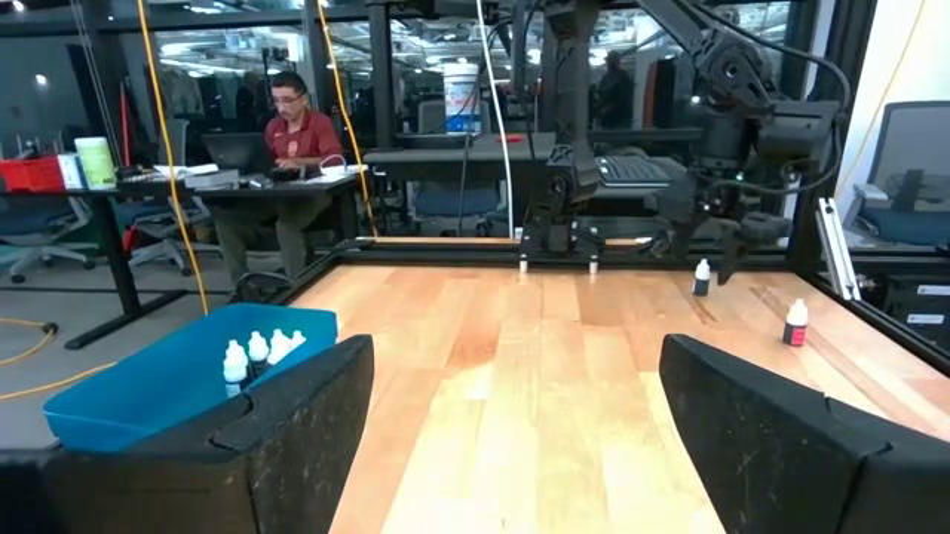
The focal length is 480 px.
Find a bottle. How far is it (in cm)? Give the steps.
Pixel: (796, 321)
Edges: (793, 346), (798, 300)
Span in the image = √((798 − 793)² + (346 − 300)²) = 46 px
Real span ≈ 4.8 cm
Distance = focal length × real span ÷ span in the image = 480 × 4.8 ÷ 46 = 50.1 cm
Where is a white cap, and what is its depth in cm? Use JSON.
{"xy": [704, 264], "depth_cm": 65.6}
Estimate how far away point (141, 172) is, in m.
2.20
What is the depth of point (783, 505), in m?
0.07
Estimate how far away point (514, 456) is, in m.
0.35
